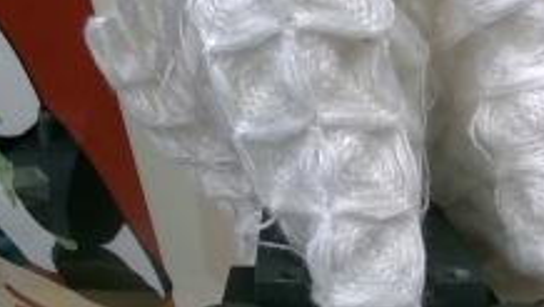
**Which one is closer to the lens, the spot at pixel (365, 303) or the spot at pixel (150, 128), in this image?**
The spot at pixel (365, 303).

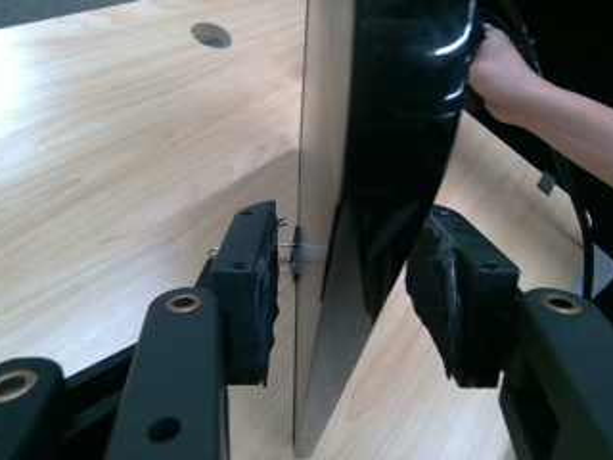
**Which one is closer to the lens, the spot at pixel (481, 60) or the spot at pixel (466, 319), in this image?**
The spot at pixel (466, 319).

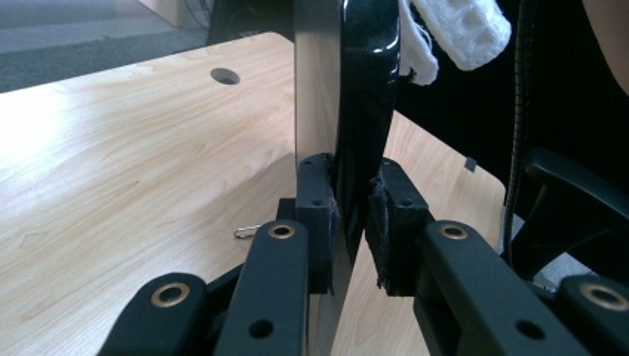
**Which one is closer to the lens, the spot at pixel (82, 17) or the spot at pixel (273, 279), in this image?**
The spot at pixel (273, 279).

